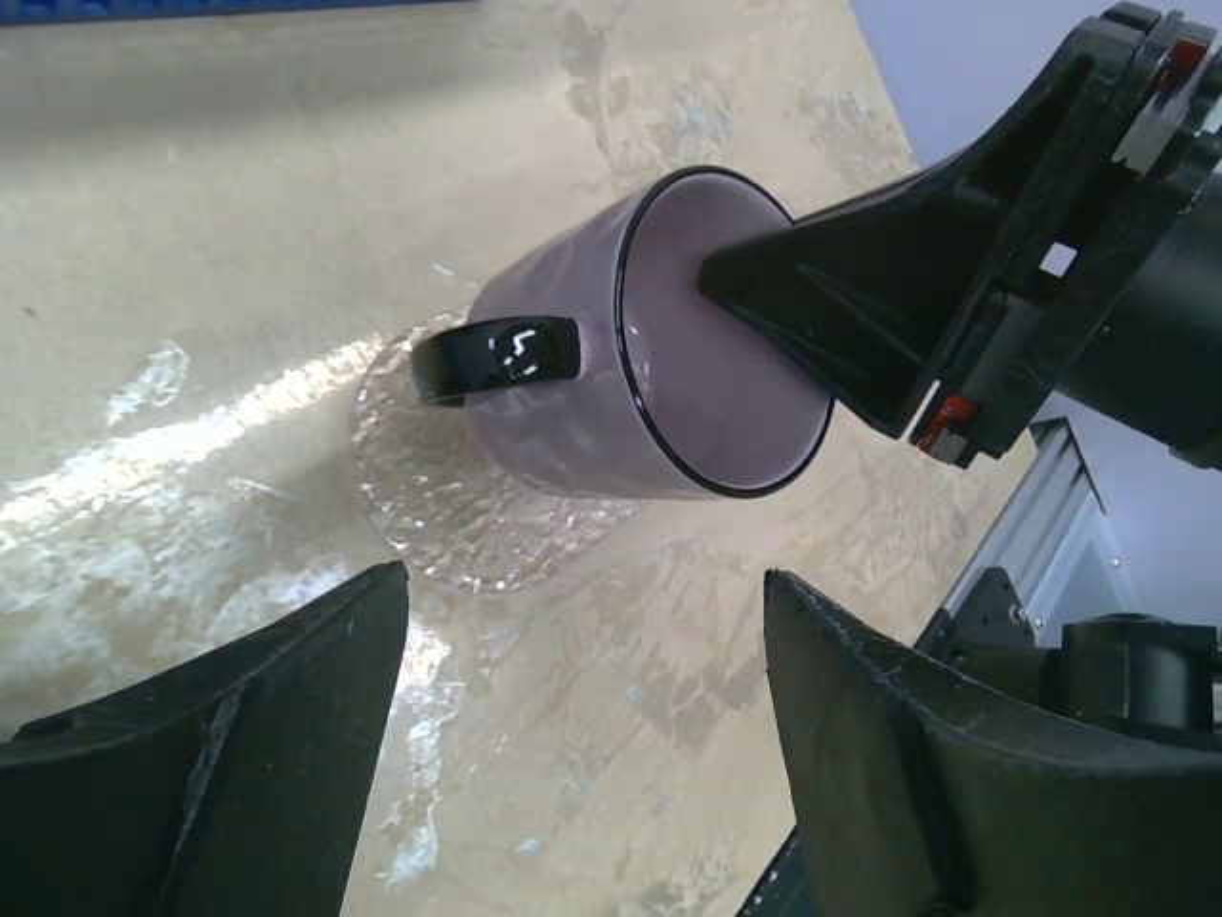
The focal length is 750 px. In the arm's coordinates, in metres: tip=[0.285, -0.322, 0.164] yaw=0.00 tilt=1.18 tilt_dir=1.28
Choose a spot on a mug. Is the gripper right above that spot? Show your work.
Mug: pixel (600, 381)
Spot straight below the gripper: (354, 615)
Offset right in the image ≈ 0.014 m
Offset up in the image ≈ 0.051 m
Image right, in the arm's axes = (cos(yaw), sin(yaw)) = (cos(0.00), sin(0.00)) = (1.000, 0.000)
Image up, in the arm's axes = (-sin(yaw), cos(yaw)) = (0.000, 1.000)
Move = offset right * image right + offset up * image up = 0.014 * (1.000, 0.000) + 0.051 * (0.000, 1.000) = (0.014, 0.051) m
Target = tip + move = (0.285, -0.322) + (0.014, 0.051) = (0.299, -0.271) m
Length of the move = sqrt(0.014^2 + 0.051^2) = 0.053 m
Lined up (within 0.02 m)? 0.053 >= 0.02, so no
